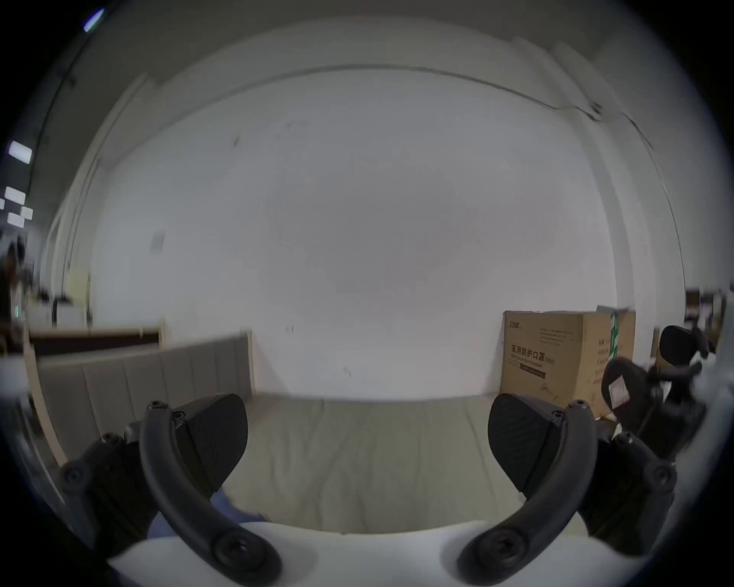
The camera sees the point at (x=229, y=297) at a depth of 1.20 meters.
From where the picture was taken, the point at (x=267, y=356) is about 1.17 meters away.
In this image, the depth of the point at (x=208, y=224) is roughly 1.23 meters.
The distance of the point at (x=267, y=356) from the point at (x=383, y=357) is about 0.68 meters.
